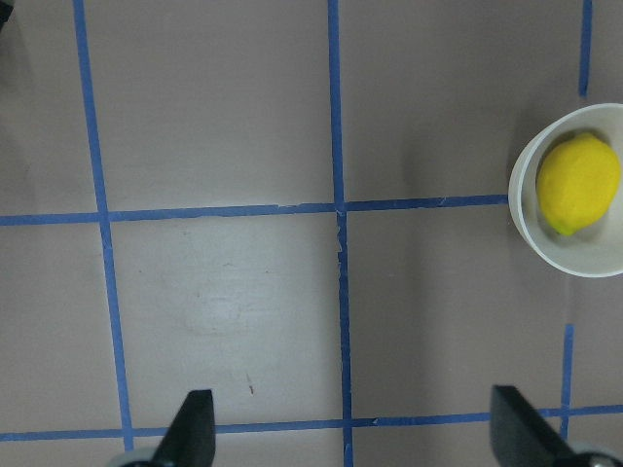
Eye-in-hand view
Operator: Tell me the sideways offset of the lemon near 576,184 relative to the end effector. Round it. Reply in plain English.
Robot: 22 centimetres right, more or less.
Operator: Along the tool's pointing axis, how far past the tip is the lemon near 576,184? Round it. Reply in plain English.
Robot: Approximately 25 centimetres.
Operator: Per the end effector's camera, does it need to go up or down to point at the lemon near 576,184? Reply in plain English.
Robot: I'd say up.
